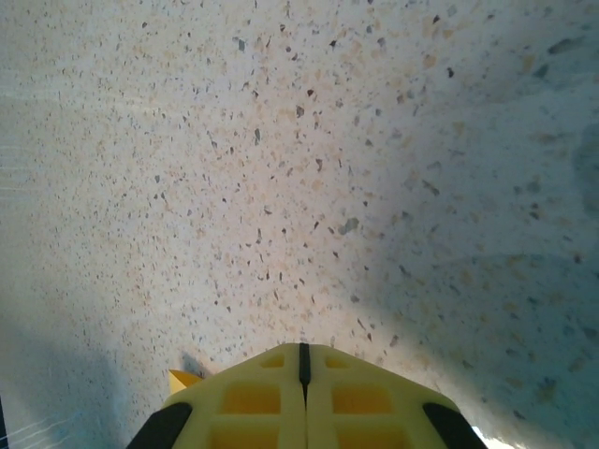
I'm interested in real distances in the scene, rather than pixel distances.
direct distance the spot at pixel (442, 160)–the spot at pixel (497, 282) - 30 millimeters.
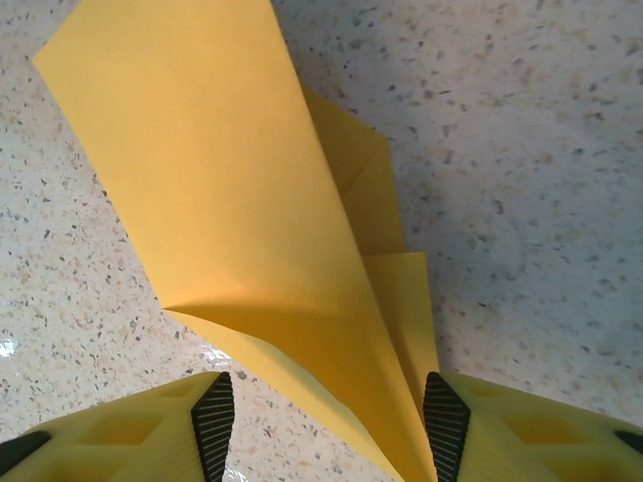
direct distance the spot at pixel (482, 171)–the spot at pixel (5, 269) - 203 millimeters.
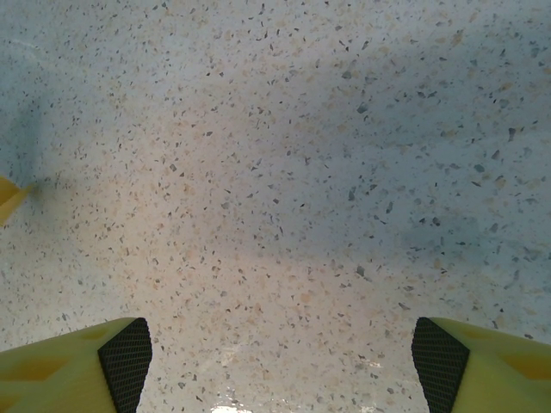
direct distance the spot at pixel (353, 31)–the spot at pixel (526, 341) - 131 millimeters.
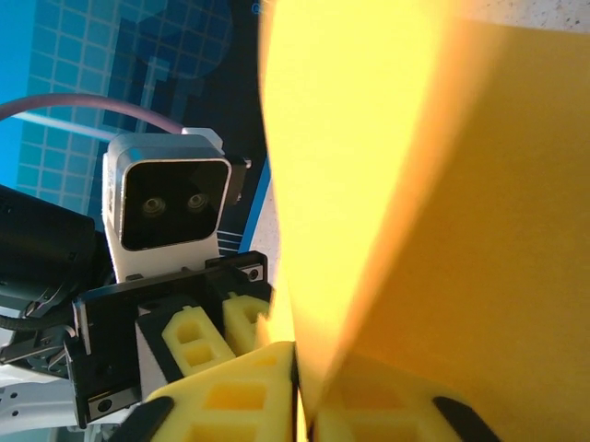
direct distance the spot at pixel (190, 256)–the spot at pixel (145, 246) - 23 millimeters.
